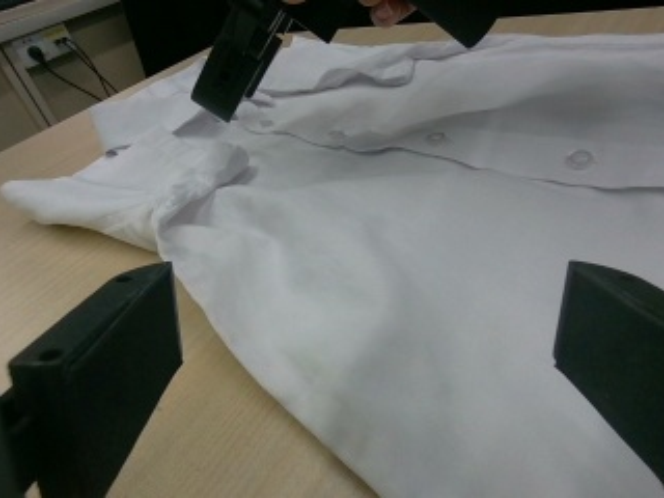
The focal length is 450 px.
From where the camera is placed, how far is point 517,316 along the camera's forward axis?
0.158 meters

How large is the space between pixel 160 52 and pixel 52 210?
4.330 feet

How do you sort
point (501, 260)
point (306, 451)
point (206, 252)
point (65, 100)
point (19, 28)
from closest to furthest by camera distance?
point (306, 451), point (501, 260), point (206, 252), point (19, 28), point (65, 100)

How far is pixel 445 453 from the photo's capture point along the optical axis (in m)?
0.126

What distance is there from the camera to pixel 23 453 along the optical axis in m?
0.059

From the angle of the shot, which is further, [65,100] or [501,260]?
[65,100]

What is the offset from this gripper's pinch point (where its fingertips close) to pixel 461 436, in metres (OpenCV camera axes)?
(0.028, 0.046, 0.015)

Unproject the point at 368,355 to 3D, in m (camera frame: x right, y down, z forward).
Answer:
(0.013, 0.037, 0.158)

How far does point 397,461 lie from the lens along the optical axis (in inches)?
4.97

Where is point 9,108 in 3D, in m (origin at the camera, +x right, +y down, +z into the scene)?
(-0.997, -0.433, 1.375)

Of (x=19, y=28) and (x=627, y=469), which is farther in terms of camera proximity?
(x=19, y=28)

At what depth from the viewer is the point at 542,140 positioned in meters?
0.244

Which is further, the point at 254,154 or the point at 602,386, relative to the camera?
the point at 254,154

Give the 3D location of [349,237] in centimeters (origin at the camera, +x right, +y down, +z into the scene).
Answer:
(0.8, -0.5, 21.3)

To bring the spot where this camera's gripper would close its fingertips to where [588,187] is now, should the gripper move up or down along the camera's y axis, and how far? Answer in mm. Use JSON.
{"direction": "up", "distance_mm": 36}

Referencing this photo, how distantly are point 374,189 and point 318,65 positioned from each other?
0.778 ft

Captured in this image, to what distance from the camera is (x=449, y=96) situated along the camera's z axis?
1.030ft

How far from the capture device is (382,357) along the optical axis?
0.156 m

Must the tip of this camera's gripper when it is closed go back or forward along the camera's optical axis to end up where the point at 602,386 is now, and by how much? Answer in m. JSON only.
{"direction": "back", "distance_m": 0.030}

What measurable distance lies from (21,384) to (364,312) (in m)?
0.127

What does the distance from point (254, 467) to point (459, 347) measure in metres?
0.076

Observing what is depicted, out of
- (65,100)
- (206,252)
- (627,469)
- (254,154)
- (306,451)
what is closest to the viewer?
(627,469)

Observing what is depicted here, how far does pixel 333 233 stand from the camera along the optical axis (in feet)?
0.716

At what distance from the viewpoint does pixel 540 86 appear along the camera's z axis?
29.7 centimetres

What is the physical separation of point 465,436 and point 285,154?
0.217 meters

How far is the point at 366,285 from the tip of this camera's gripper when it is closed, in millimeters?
73

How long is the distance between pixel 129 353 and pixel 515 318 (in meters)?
0.128
